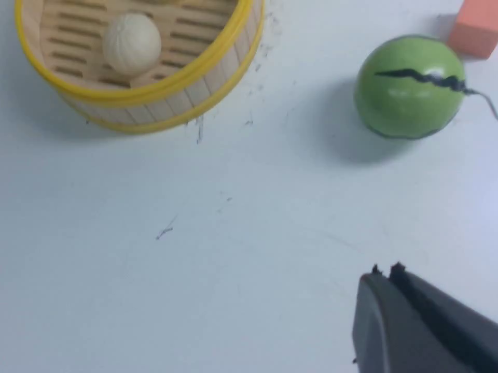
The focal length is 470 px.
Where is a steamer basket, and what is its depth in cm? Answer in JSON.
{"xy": [210, 29], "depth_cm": 41.4}
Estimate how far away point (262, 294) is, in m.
0.37
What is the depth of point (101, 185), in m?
0.44
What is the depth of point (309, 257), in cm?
37.3
